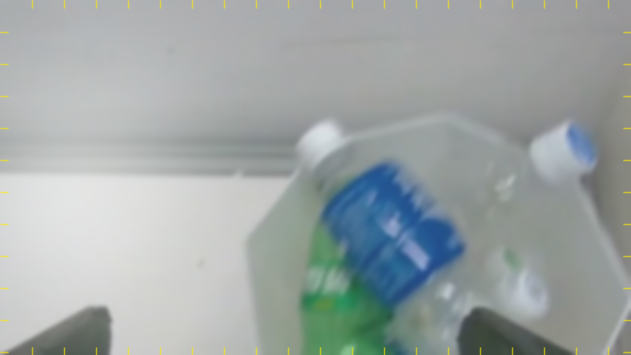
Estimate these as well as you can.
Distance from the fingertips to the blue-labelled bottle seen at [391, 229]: 18.4cm.
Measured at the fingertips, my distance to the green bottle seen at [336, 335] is 20.7cm.
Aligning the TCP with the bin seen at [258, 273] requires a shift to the left.
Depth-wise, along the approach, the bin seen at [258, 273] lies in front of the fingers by 13.8cm.
